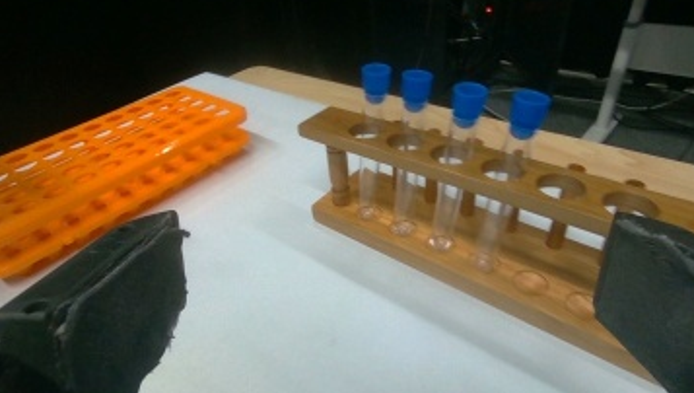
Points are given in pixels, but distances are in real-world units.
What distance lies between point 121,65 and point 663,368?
1.299 metres

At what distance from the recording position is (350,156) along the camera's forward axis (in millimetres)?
410

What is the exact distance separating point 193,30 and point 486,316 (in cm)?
133.6

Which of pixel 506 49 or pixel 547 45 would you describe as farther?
pixel 506 49

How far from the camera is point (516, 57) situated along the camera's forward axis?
6.165 ft

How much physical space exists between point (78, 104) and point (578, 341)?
1178mm

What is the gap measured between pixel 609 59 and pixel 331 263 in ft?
6.823

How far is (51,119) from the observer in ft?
3.250

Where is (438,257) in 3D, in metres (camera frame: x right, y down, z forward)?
(0.059, 0.040, 0.274)

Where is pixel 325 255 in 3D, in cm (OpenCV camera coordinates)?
(-1.5, 4.3, 30.5)

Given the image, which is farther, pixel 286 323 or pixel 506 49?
pixel 506 49

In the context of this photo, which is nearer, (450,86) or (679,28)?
(679,28)

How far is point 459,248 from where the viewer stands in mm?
278

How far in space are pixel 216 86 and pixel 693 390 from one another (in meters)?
0.613

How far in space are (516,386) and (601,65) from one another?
2.111 metres

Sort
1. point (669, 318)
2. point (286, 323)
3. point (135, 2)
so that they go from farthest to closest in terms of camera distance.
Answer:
point (135, 2)
point (286, 323)
point (669, 318)

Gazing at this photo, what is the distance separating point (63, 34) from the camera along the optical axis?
98.1 centimetres

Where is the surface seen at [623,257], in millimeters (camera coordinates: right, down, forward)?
(51, 11, 78)

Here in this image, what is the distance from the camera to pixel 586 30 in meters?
1.868

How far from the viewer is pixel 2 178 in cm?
34.7

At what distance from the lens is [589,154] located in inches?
16.35

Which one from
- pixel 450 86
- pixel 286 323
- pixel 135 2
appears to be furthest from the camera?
pixel 450 86

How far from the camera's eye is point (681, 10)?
4.928 feet
